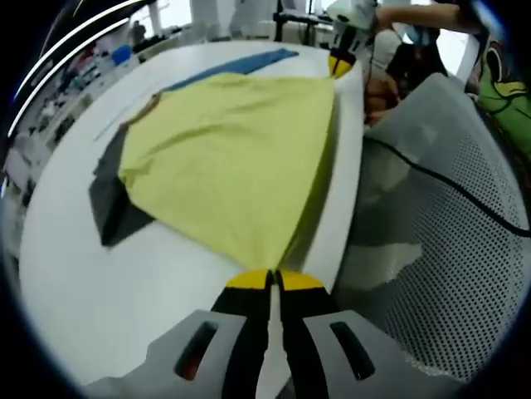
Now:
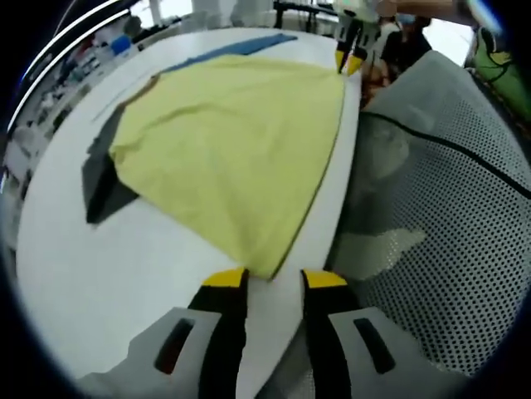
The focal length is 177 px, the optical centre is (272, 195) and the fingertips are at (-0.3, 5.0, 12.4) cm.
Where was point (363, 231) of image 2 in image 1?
[370, 245]
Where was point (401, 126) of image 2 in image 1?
[401, 157]
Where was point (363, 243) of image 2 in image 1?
[369, 256]
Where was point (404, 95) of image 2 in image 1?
[409, 118]
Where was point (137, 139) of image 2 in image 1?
[145, 162]
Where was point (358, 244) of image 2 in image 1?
[364, 257]
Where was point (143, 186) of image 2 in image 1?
[156, 209]
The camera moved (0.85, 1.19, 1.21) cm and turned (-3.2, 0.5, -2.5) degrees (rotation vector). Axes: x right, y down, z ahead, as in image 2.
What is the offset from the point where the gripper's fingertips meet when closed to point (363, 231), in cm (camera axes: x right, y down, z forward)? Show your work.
Match in image 1: (370, 245)
Lens distortion: too large to triangulate
Depth ≈ 13.6 cm
Right of the camera ≈ 7.9 cm
Down from the camera ≈ 3.1 cm
Offset = (right, down, depth) − fingertips = (7.9, 3.1, 13.6) − (-0.3, 5.0, 12.4) = (8.2, -1.9, 1.2) cm
Would the fingertips close on that exact spot? no
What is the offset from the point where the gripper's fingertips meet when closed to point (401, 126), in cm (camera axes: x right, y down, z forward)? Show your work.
Match in image 1: (401, 157)
Lens distortion: too large to triangulate
Depth ≈ 14.3 cm
Right of the camera ≈ 14.0 cm
Down from the camera ≈ -7.5 cm
Offset = (right, down, depth) − fingertips = (14.0, -7.5, 14.3) − (-0.3, 5.0, 12.4) = (14.3, -12.5, 1.9) cm
Would the fingertips close on that exact spot? no
